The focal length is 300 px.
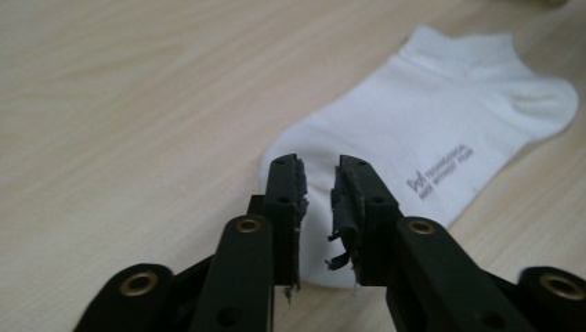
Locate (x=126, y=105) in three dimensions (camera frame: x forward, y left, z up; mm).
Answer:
(157, 88, 32)

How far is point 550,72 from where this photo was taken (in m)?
0.181

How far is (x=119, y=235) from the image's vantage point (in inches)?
4.95

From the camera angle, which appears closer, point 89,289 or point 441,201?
point 89,289

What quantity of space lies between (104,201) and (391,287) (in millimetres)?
124

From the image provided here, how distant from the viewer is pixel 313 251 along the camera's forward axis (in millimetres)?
110

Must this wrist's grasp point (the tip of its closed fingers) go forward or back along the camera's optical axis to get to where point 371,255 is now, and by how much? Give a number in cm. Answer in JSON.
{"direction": "back", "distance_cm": 3.5}

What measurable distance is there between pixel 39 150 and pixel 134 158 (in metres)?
0.046

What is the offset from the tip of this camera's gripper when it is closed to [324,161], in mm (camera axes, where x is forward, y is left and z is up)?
(27, -5, 10)

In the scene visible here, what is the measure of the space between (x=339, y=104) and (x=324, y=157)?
34mm

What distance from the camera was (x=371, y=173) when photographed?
92mm

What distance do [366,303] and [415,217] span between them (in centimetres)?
5.9

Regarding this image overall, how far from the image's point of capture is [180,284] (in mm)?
63

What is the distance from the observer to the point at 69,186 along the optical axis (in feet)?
0.444

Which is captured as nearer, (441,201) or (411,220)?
(411,220)

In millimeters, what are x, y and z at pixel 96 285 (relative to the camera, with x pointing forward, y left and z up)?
(117, 77, -47)

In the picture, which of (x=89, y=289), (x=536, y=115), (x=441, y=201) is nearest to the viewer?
(x=89, y=289)

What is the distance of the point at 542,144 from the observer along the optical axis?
156mm

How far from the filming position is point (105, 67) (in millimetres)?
169

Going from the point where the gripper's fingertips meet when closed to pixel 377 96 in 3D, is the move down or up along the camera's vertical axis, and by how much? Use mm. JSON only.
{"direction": "up", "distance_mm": 45}

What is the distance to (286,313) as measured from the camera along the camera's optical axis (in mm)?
115

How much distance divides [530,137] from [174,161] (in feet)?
0.601

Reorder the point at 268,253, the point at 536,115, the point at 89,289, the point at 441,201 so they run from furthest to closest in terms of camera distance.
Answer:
the point at 536,115
the point at 441,201
the point at 89,289
the point at 268,253

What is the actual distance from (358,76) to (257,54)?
0.200 feet

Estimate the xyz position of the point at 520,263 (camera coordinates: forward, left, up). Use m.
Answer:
(0.127, -0.097, -0.042)

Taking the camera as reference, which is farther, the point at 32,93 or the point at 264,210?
the point at 32,93

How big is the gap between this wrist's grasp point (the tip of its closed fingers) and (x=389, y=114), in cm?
6.8
